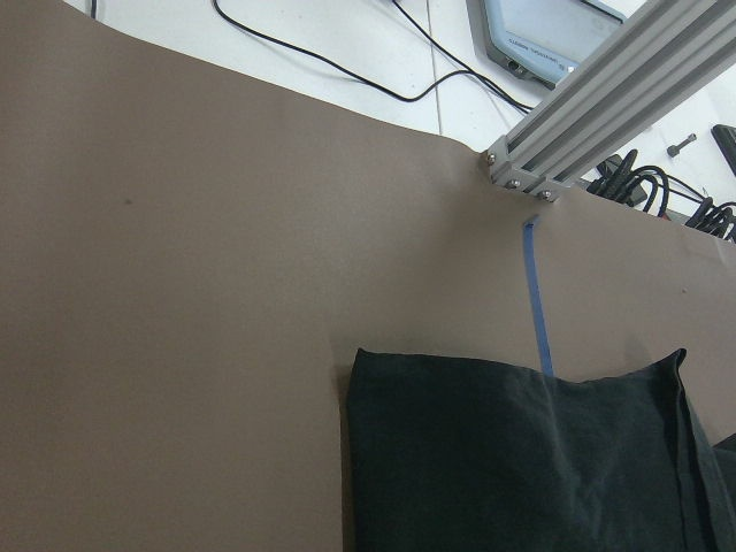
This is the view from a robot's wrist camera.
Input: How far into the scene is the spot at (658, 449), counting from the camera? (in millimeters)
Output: Approx. 381 millimeters
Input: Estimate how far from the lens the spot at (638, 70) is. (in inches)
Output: Approx. 12.7 inches
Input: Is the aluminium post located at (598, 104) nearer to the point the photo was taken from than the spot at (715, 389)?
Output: Yep
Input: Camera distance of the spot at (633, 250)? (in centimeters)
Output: Approx. 47.4 centimeters
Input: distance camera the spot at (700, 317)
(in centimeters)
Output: Approx. 47.9 centimeters
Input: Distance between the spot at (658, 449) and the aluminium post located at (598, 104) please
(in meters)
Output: Approx. 0.245 meters
